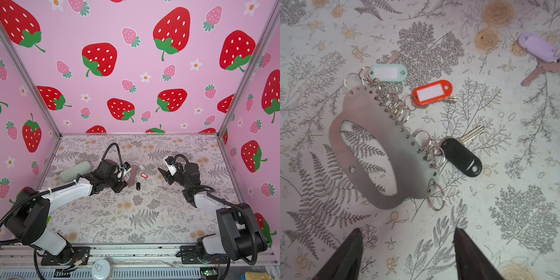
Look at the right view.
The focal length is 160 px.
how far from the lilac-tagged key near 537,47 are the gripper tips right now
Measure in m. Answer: about 0.24 m
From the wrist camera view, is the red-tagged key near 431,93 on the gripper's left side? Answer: nope
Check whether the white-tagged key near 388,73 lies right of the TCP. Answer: nope
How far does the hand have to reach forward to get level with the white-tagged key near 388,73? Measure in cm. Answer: about 15 cm
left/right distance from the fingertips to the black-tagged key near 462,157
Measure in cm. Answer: 6 cm to the right
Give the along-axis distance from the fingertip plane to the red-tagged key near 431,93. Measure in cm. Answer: about 13 cm
